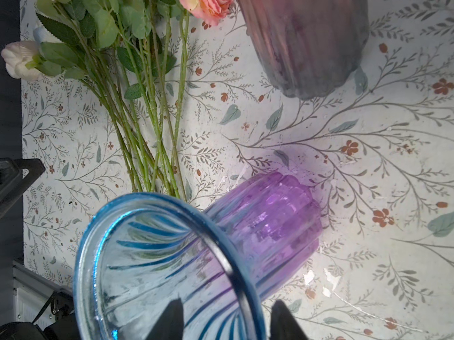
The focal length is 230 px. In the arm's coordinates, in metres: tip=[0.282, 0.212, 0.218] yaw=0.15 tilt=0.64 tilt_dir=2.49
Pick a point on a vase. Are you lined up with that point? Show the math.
Vase: pixel (305, 15)
Going straight down, the gripper lands at: (304, 222)
Offset right in the picture ≈ 0.021 m
Offset up in the picture ≈ 0.144 m
Picture right, in the arm's axes = (cos(yaw), sin(yaw)) = (cos(0.15), sin(0.15)) = (0.989, 0.149)
Picture up, in the arm's axes = (-sin(yaw), cos(yaw)) = (-0.149, 0.989)
Move = offset right · picture right + offset up · picture up = 0.021 · (0.989, 0.149) + 0.144 · (-0.149, 0.989) = (-0.001, 0.146) m
New position = tip + move = (0.282, 0.212) + (-0.001, 0.146) = (0.281, 0.358) m
Distance to move = √((-0.001)² + 0.146²) = 0.146 m
Lined up (within 0.02 m)? 0.146 ≥ 0.02, so no
